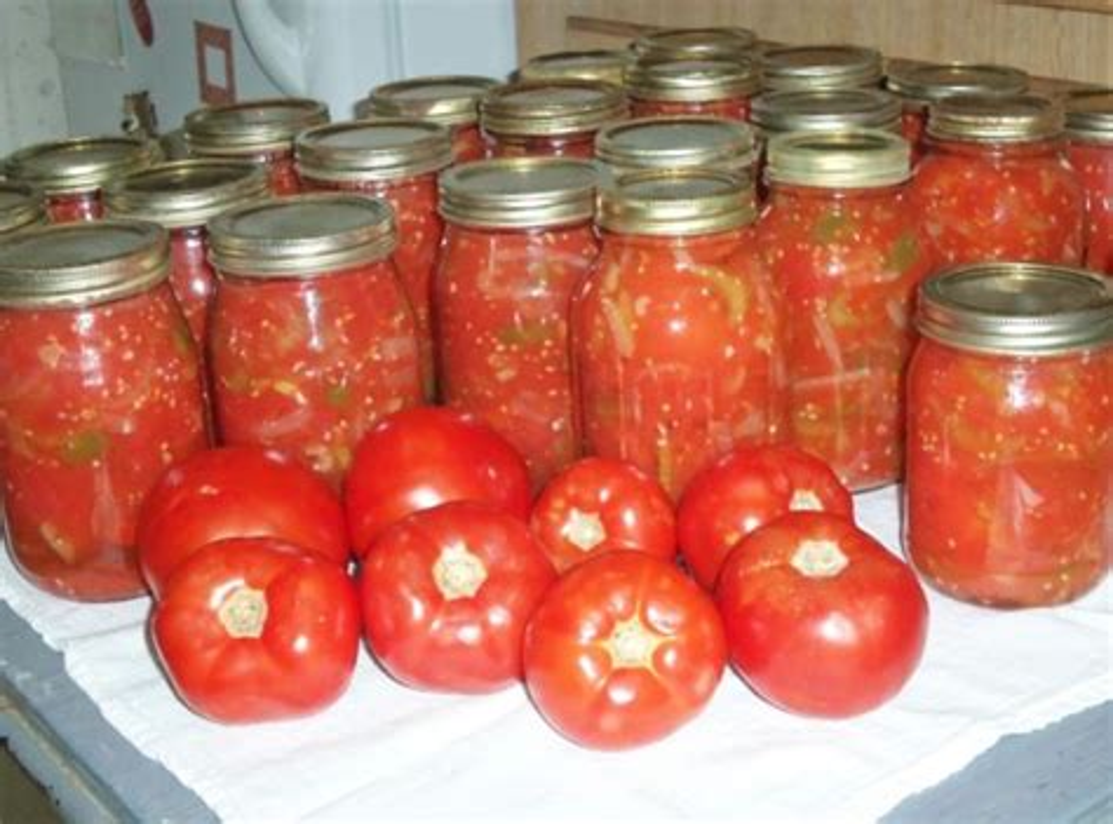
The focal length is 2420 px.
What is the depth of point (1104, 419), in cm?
101.0
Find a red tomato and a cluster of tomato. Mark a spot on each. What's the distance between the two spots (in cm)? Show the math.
Red tomato: pixel (820, 616), depth ≈ 94.7 cm
Cluster of tomato: pixel (520, 583), depth ≈ 98.8 cm
Difference across the image ≈ 11.9 cm
Depth difference = 98.8 - 94.7 = 4.1 cm
Total distance = √(difference across the image² + depth difference²) = √(11.9² + 4.1²) = 12.6 cm
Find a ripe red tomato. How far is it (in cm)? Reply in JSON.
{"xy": [257, 630], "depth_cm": 97.2}
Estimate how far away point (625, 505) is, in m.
1.039
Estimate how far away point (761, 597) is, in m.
0.964
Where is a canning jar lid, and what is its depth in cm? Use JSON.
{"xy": [301, 235], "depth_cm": 106.9}
